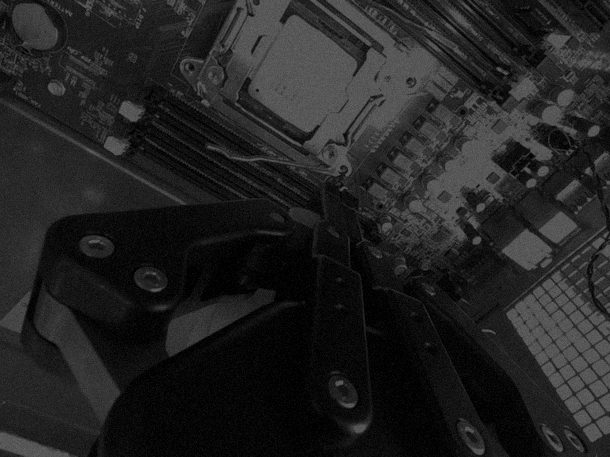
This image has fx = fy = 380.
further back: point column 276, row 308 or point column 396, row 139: Point column 396, row 139
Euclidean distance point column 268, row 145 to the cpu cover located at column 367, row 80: 6.1 centimeters
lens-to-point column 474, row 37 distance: 17.4 centimeters
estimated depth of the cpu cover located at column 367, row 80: 18.0 centimeters
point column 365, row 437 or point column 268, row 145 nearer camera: Point column 365, row 437
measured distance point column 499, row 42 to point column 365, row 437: 18.2 centimeters
